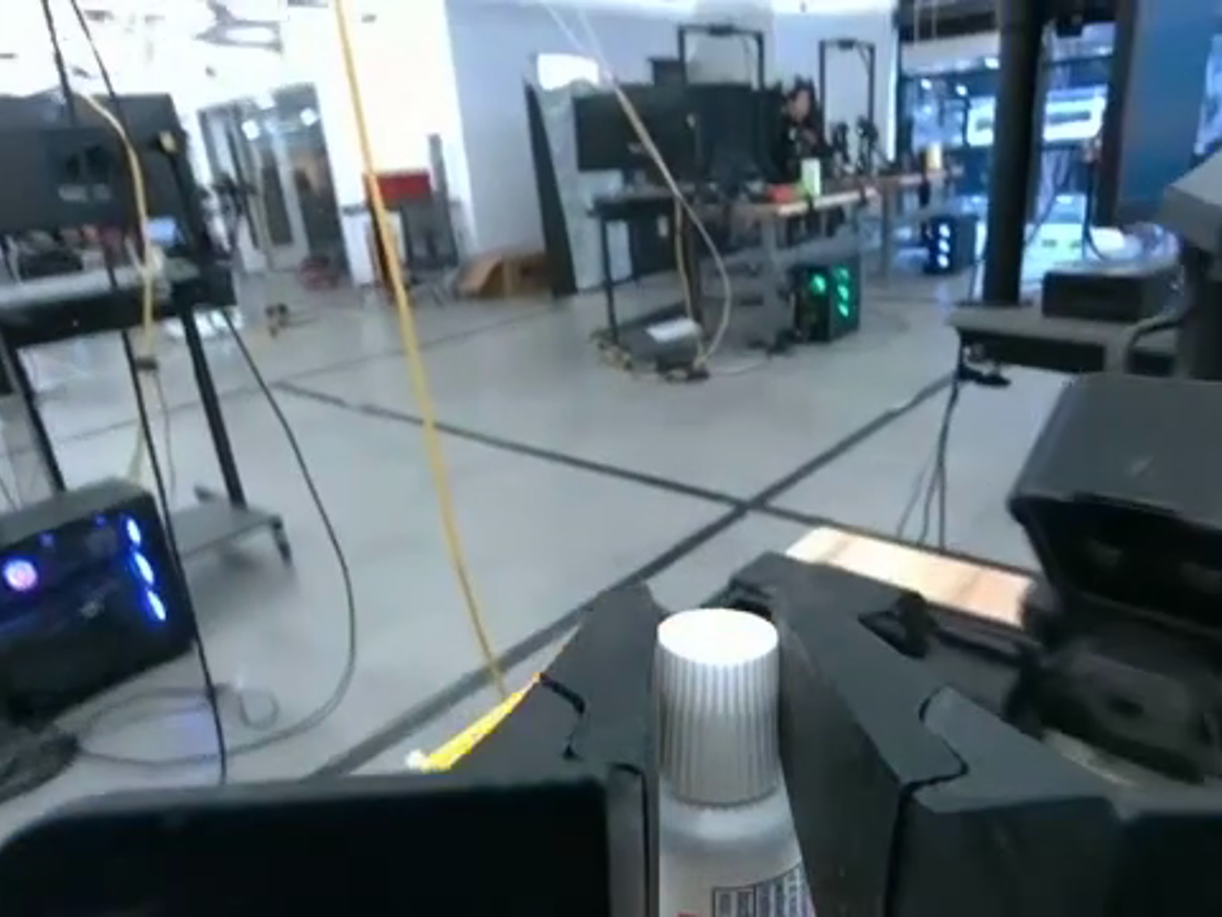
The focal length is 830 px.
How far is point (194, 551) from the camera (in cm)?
264.8
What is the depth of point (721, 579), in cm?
252.7
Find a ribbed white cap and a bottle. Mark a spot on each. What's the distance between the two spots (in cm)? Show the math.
Ribbed white cap: at (716, 640), depth ≈ 9.8 cm
Bottle: at (731, 862), depth ≈ 9.4 cm
Offset across the image ≈ 2.5 cm
Depth offset = 9.8 − 9.4 = 0.4 cm
Distance = √(offset across the image² + depth offset²) = √(2.5² + 0.4²) = 2.5 cm
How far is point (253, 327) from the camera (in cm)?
601.8
